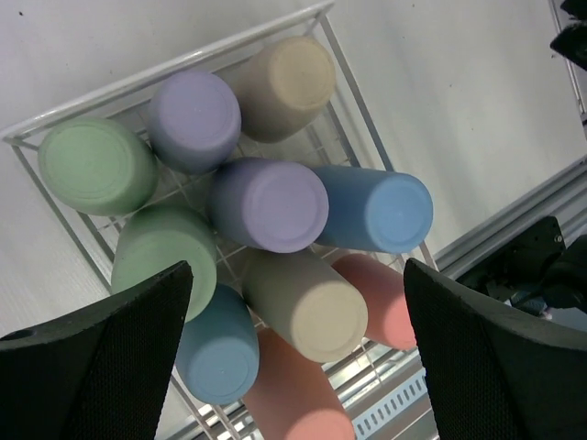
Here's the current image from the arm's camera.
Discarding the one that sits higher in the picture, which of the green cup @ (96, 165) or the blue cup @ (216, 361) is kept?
The blue cup.
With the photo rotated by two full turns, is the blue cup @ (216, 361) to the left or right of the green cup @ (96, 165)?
Right.
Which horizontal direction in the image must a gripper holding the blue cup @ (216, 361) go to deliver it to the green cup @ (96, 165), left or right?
Left.
